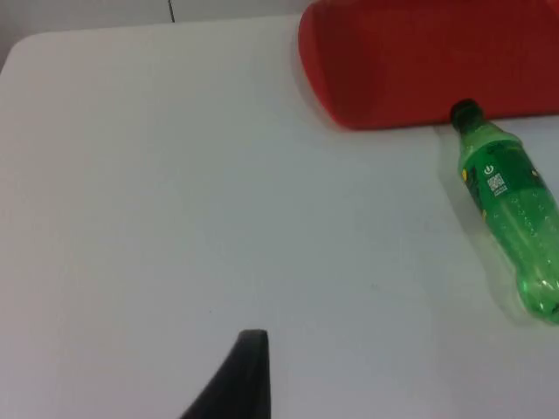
Depth comparison between the point at (351, 45) and the point at (507, 332): which is farther?

the point at (351, 45)

What's the z-distance of the point at (172, 62) from the camera?

~67.7 centimeters

The point at (351, 45) from the point at (172, 62), distance?

~22.7 centimeters

Which of these two is further from the camera: the point at (368, 28), the point at (446, 242)?

the point at (368, 28)

Depth of the point at (202, 243) from the viewer?

~49.2 centimeters

